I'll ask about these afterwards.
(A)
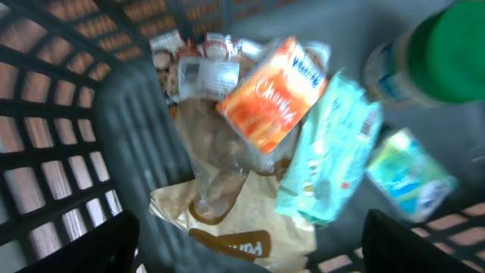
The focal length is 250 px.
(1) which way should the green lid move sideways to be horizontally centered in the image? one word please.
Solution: Left
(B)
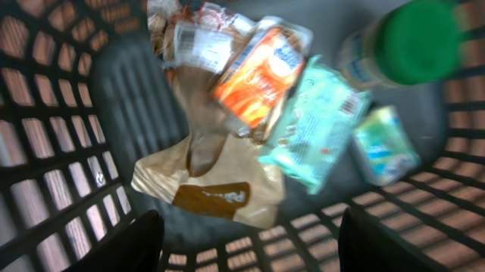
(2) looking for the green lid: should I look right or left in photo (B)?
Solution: Right
